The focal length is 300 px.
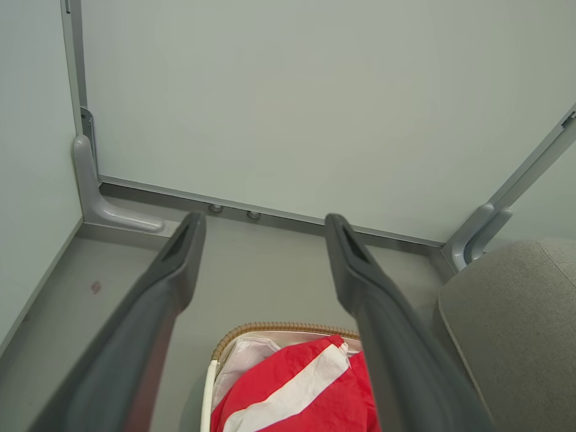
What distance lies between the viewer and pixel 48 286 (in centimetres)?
51.2

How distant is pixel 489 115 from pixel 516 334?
0.423 metres

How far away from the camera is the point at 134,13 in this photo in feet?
1.453

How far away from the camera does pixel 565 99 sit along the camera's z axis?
63.1 cm

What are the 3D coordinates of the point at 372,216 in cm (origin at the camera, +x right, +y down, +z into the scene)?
(22.0, -0.1, 80.4)

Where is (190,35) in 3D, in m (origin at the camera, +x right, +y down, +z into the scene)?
(-0.161, -0.304, 0.475)

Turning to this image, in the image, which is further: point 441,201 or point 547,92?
point 441,201

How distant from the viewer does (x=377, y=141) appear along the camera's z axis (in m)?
0.655

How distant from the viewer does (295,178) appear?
0.700 m

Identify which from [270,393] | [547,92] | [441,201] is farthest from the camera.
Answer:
[441,201]

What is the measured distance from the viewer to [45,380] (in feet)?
1.363

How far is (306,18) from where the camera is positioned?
480 millimetres

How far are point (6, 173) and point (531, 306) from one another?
739mm

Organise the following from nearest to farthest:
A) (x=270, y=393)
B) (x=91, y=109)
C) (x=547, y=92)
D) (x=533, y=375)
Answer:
(x=270, y=393) → (x=533, y=375) → (x=91, y=109) → (x=547, y=92)

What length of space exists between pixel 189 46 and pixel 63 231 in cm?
38.5

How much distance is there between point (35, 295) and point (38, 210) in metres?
0.139

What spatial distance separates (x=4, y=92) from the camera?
274 millimetres

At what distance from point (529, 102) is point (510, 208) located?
30.4cm

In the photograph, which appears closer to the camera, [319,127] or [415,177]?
[319,127]

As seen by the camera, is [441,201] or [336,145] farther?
[441,201]

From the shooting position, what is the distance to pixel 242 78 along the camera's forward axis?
0.534 metres

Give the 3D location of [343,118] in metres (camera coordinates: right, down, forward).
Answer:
(0.113, -0.197, 0.611)

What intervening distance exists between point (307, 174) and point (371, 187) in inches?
6.40
